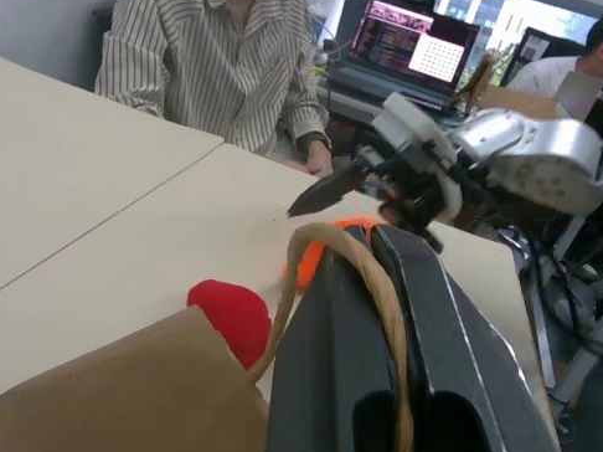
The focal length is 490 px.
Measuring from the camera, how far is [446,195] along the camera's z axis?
35.8cm

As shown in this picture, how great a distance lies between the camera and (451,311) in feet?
0.22

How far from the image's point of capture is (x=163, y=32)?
2.854ft

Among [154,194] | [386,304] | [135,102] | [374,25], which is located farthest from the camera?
[374,25]

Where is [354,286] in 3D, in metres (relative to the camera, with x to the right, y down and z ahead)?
(0.007, 0.009, 0.069)

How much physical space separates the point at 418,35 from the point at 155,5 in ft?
2.30

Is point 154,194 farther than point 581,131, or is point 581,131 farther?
point 154,194

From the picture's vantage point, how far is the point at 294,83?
1.05 meters

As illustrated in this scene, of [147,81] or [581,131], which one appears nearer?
[581,131]

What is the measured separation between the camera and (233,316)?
34.2cm

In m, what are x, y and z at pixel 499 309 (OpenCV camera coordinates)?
(0.206, 0.088, 0.506)

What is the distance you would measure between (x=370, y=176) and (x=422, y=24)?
102.7 centimetres

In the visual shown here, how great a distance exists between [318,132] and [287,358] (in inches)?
39.24

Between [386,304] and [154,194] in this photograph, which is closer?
[386,304]

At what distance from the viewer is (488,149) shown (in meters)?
0.36

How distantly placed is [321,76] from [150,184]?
723 millimetres

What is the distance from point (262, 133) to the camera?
3.340ft

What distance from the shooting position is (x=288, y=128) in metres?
1.07

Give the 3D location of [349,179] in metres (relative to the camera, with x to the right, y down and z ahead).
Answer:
(0.036, -0.035, 0.372)

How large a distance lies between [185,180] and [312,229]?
1.660ft

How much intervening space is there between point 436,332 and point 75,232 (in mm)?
427

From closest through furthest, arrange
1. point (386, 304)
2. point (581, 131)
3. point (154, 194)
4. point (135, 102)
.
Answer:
point (386, 304), point (581, 131), point (154, 194), point (135, 102)

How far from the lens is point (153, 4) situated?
83.6 centimetres
